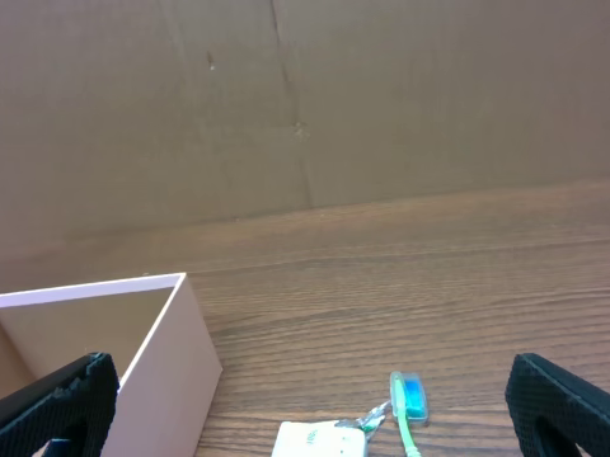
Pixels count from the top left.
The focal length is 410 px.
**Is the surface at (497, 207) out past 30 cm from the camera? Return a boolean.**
true

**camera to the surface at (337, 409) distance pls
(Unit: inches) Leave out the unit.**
12.0

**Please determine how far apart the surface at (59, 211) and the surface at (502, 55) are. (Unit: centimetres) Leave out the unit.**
72.3

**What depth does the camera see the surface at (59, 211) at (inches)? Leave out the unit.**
27.8

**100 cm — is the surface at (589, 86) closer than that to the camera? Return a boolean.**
true

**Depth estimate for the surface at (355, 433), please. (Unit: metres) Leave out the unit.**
0.256

